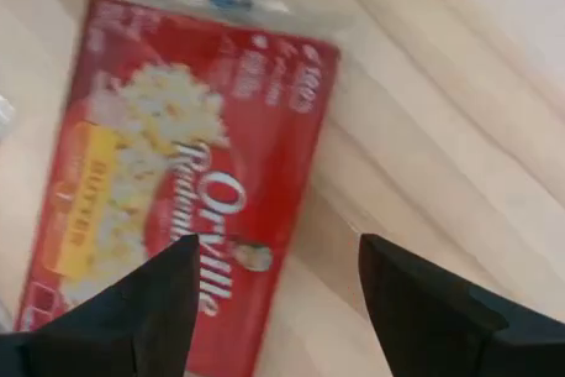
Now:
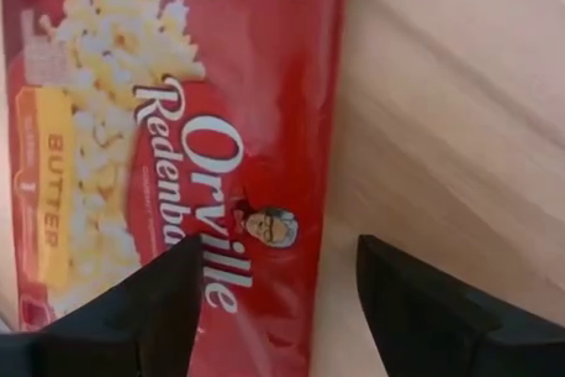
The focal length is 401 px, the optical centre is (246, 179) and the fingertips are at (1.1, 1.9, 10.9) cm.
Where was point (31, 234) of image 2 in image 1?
[57, 233]
